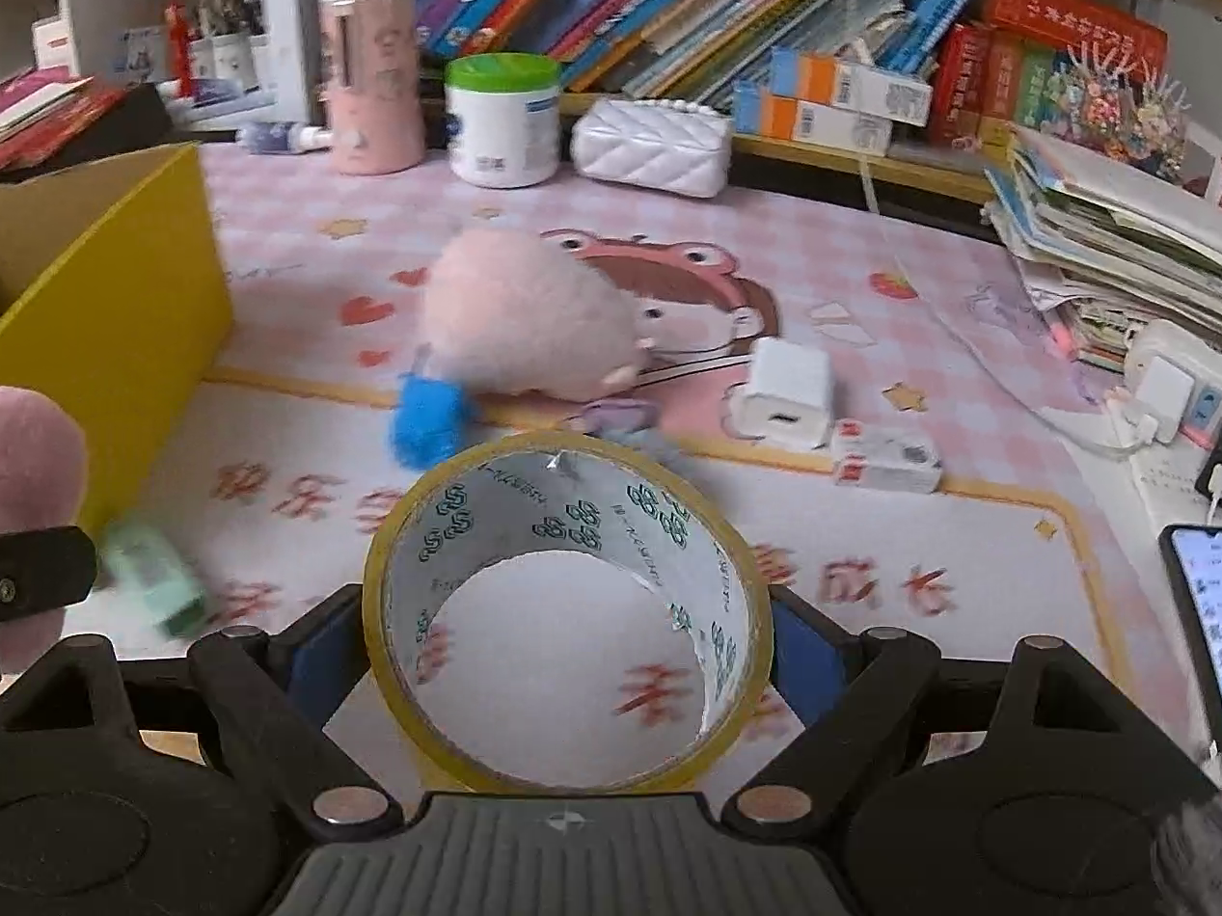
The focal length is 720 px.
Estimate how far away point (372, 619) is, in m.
0.115
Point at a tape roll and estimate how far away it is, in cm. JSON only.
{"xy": [529, 491], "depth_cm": 15.4}
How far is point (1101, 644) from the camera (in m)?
0.245
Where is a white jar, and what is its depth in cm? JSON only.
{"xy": [502, 99], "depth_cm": 51.7}
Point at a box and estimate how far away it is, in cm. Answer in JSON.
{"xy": [814, 77], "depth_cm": 55.3}
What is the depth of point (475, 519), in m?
0.151
